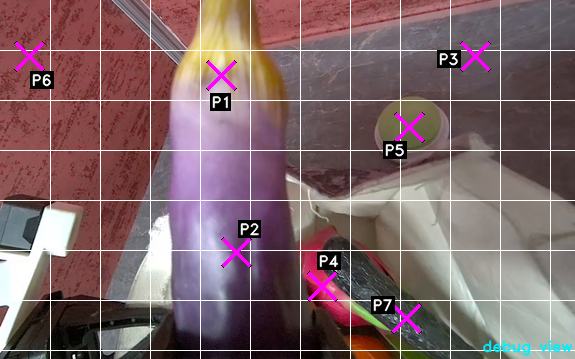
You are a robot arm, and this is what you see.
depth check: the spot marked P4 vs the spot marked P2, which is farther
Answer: spot marked P4
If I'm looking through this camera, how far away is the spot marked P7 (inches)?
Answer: 10.7
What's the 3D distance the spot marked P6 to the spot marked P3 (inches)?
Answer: 27.7
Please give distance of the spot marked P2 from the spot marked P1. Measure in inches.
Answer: 1.6
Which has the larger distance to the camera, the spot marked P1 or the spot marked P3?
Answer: spot marked P3
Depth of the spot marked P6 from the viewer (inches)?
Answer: 17.8
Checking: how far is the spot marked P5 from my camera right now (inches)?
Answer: 15.9
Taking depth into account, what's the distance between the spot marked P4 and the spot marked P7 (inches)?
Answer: 3.3
